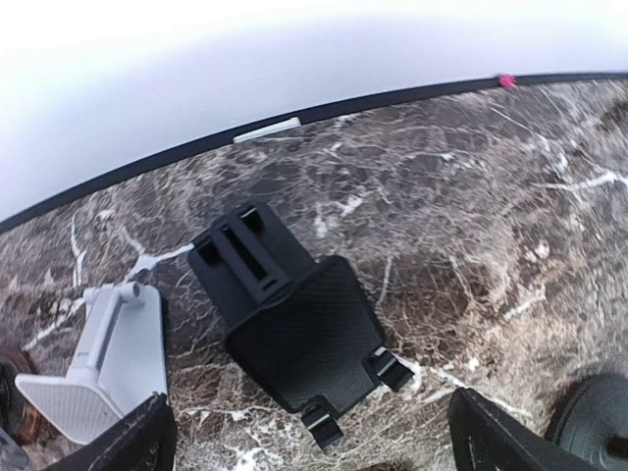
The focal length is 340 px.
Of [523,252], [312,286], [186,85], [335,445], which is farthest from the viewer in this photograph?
[186,85]

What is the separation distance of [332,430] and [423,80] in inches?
12.72

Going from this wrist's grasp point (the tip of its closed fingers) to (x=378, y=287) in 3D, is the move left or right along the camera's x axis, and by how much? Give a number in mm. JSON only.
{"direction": "right", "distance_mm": 46}

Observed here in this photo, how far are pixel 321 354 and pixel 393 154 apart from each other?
0.570 feet

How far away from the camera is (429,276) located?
220 mm

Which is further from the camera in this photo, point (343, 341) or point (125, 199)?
point (125, 199)

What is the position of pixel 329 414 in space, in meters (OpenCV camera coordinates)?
(0.014, 0.103, 0.178)

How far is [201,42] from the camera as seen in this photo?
0.702ft

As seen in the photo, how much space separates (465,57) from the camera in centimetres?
28.9

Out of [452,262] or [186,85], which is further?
[186,85]

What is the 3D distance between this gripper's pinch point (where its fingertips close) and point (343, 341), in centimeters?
7.0

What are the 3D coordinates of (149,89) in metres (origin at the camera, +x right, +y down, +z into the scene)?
(-0.126, -0.119, 0.234)

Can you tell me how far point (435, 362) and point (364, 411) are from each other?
55 mm

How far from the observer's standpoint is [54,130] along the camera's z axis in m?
0.226

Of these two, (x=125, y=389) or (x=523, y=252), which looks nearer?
(x=125, y=389)

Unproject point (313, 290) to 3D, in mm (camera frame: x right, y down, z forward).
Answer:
(3, 24, 148)

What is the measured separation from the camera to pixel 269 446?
182 millimetres

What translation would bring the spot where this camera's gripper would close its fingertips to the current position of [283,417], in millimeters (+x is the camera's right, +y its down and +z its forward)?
(-17, 58, 97)

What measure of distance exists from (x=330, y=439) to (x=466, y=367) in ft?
0.326

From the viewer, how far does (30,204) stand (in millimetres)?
280

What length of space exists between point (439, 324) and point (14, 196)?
416 mm

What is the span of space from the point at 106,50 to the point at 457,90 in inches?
12.47

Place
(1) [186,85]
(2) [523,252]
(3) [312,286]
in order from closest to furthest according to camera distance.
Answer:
1. (3) [312,286]
2. (2) [523,252]
3. (1) [186,85]

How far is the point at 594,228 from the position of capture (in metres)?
0.224

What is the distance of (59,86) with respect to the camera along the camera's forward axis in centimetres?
19.5

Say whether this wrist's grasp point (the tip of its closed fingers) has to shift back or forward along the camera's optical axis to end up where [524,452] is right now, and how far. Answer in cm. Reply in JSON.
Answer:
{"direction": "back", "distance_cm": 4.0}

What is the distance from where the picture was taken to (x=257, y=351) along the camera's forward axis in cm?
14.5
